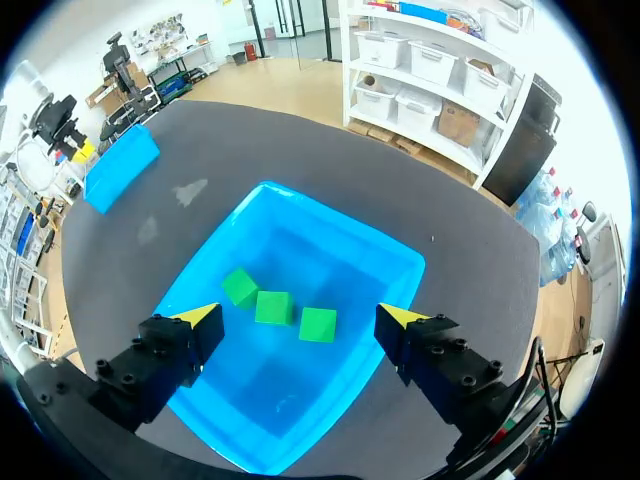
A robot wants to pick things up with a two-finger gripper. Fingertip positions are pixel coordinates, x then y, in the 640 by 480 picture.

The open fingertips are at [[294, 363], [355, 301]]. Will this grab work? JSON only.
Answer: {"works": true}

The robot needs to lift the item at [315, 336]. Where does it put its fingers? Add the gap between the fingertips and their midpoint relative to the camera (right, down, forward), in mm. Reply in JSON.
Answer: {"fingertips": [[317, 304], [320, 348]], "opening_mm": 44, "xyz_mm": [11, 89, 188]}

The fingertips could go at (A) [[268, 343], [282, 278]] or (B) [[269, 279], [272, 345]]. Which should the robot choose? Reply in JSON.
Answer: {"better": "A", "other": "blocked"}

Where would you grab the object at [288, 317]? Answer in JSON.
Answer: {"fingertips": [[276, 345], [283, 278]]}

